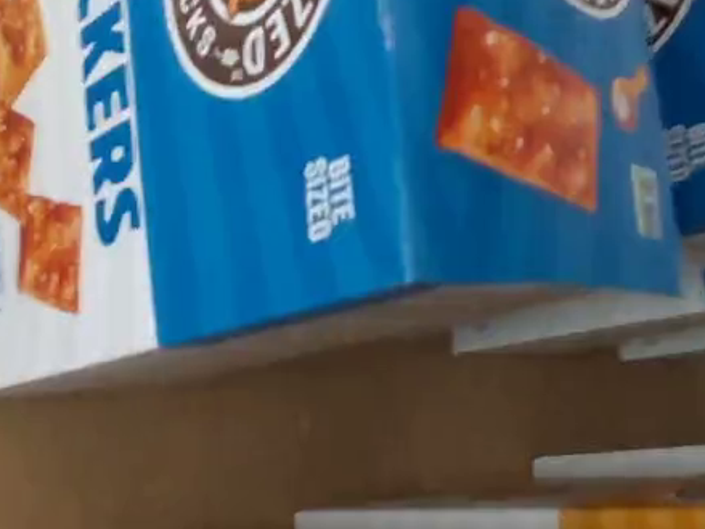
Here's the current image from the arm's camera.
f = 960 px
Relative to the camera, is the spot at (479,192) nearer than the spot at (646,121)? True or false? true
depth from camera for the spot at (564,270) 15.6 centimeters
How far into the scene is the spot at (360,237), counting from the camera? 15.2 centimeters
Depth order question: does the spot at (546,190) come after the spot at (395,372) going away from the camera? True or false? false
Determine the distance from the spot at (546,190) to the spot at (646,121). 3.7 centimeters
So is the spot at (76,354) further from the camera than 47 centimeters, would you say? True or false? false
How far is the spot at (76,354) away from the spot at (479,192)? 12.4 centimeters
